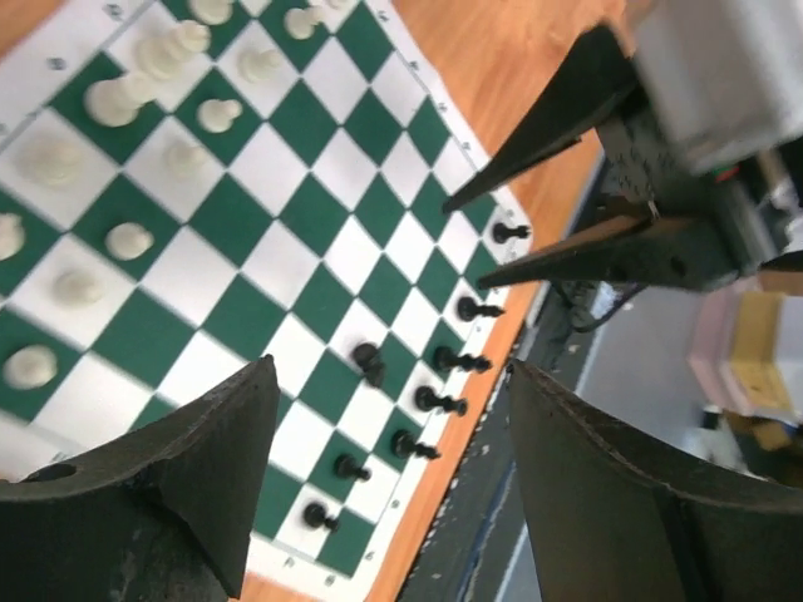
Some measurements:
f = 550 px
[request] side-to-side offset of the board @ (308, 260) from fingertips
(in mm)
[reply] Left 51 mm.
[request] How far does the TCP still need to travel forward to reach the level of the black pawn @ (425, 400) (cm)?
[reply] Roughly 11.1 cm.
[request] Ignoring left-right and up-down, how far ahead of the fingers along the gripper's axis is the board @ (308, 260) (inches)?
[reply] Roughly 5.5 in.
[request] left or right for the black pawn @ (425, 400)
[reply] Right.
